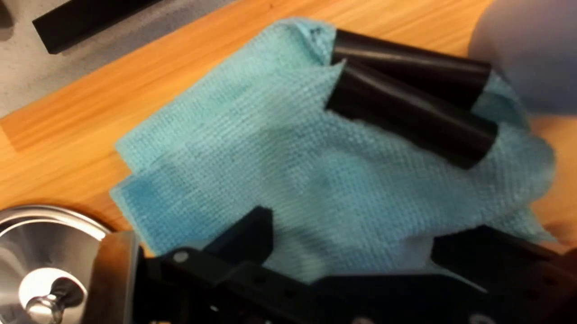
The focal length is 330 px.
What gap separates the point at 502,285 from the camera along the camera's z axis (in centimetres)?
8.2

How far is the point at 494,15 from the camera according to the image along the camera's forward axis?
0.11 m

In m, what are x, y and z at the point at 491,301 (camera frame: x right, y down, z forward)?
(0.045, 0.031, 0.074)

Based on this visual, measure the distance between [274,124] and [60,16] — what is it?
776 millimetres

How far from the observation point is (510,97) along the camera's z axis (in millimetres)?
115

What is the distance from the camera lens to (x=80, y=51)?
716mm

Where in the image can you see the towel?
[253,149]

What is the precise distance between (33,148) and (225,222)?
100mm

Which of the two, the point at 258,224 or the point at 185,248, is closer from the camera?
the point at 185,248

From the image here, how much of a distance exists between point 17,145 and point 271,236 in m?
0.13

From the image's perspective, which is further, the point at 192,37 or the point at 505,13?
the point at 192,37

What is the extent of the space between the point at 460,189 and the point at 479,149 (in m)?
0.02

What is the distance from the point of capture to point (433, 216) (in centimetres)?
12.0

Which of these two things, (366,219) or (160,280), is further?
(366,219)

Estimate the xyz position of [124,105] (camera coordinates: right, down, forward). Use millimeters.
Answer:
(-73, -26, 147)

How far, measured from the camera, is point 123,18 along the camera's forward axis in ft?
2.24

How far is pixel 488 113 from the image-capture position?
0.12 meters

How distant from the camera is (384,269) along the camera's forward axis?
129 millimetres
